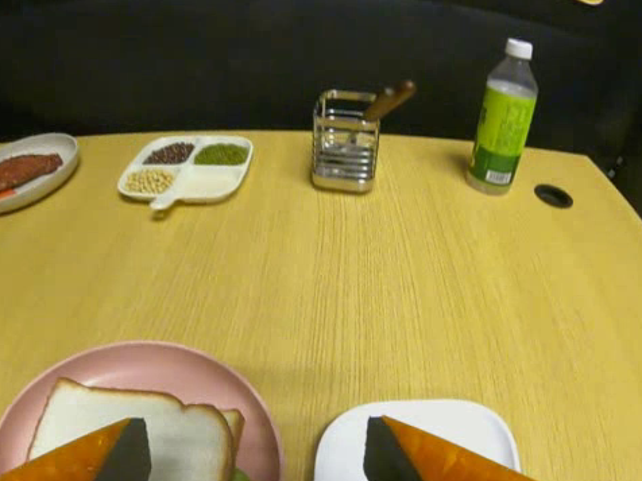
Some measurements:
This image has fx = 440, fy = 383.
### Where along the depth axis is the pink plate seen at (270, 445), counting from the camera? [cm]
26 centimetres

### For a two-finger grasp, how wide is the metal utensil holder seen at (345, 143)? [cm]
7 centimetres

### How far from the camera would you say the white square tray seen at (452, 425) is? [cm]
27 centimetres

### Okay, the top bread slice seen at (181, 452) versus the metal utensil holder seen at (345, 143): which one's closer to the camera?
the top bread slice

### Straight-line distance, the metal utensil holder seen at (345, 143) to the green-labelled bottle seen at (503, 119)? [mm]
188 millimetres

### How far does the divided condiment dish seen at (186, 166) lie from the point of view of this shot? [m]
0.54 metres

